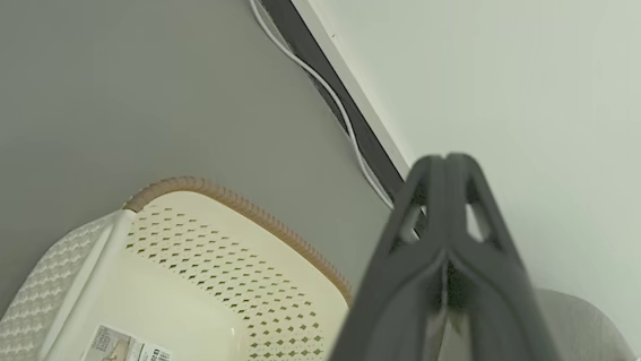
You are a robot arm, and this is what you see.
> the depth at the spot at (543,200)? Roughly is fine.
About 75 centimetres.
> Is the spot at (617,288) set back farther from the camera than the spot at (252,272)?
Yes.
> Compute the depth of the spot at (600,136) in camera coordinates. Roughly is fine.
About 65 centimetres.
